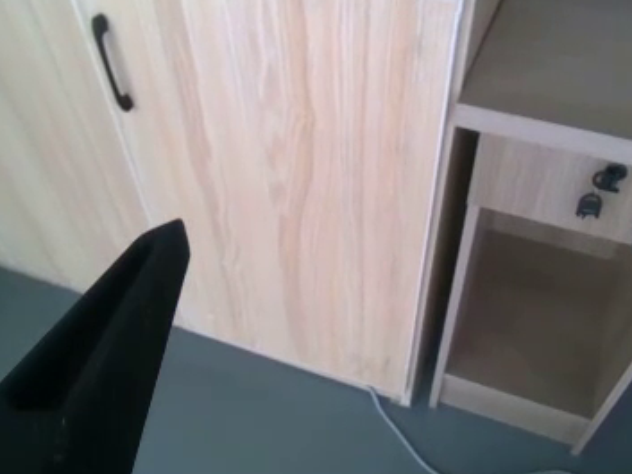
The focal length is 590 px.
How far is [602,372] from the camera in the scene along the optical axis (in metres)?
0.96

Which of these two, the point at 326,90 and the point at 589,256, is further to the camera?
the point at 589,256

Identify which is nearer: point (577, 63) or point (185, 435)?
point (577, 63)

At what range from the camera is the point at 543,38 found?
2.257ft

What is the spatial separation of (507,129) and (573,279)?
2.176 feet

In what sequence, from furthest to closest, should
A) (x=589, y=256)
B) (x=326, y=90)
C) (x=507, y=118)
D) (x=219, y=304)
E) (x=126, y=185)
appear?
1. (x=589, y=256)
2. (x=219, y=304)
3. (x=126, y=185)
4. (x=326, y=90)
5. (x=507, y=118)

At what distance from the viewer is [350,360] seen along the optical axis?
102.6 cm

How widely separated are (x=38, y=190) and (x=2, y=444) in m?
1.03

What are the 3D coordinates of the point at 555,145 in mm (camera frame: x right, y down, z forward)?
(245, -92, 591)

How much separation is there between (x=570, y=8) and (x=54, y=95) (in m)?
0.69

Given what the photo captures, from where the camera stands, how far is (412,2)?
0.55 meters

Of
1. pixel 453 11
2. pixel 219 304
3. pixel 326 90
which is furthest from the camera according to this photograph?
pixel 219 304

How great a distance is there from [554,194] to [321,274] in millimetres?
364

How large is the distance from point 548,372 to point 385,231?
485 millimetres

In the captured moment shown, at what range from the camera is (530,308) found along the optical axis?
111.1 cm

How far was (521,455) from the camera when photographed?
1.04 meters

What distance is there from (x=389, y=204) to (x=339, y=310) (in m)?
0.26

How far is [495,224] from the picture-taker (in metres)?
1.23

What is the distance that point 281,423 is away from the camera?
43.57 inches

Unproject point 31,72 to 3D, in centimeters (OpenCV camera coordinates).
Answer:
(-37.4, -21.6, 81.1)

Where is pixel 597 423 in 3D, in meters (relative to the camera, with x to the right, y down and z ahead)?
(0.467, 0.311, 0.936)

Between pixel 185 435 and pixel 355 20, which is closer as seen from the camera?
pixel 355 20

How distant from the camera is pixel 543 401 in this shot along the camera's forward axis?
0.99m
